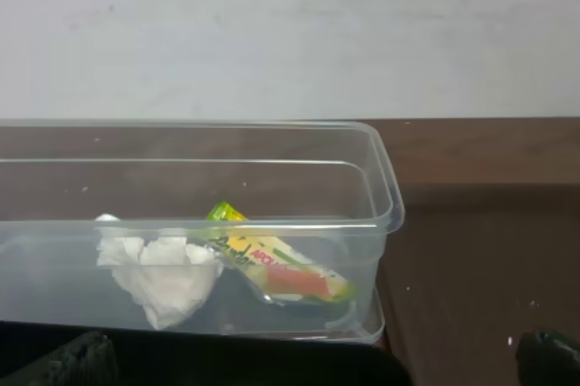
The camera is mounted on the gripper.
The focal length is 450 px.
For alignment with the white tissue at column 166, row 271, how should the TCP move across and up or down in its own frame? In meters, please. It's 0.085 meters to the left and 0.081 meters down.
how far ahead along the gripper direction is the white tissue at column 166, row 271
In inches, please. 5.6 inches or so.
